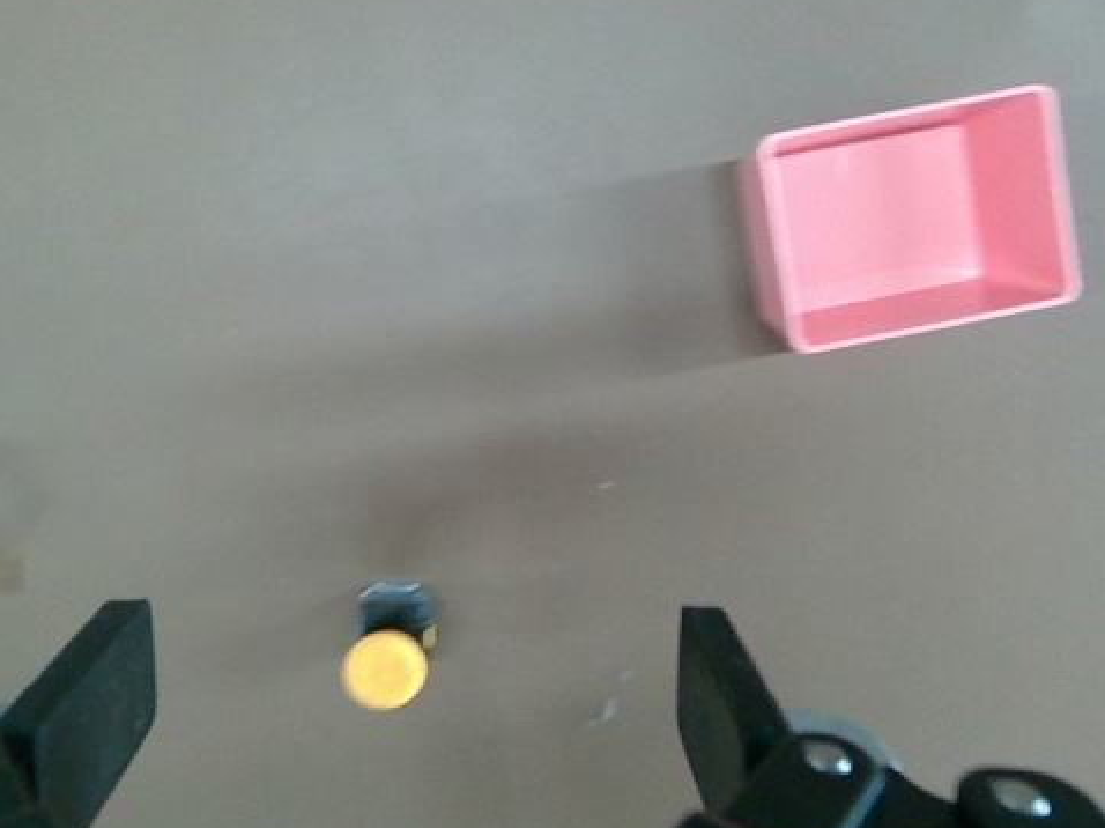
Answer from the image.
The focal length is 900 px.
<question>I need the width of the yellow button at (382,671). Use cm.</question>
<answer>About 4.2 centimeters.</answer>
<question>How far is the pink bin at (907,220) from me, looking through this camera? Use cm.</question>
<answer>About 50.7 centimeters.</answer>
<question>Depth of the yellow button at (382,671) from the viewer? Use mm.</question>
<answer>About 442 millimeters.</answer>
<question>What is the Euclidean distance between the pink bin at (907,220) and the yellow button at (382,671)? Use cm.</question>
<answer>About 37.7 centimeters.</answer>
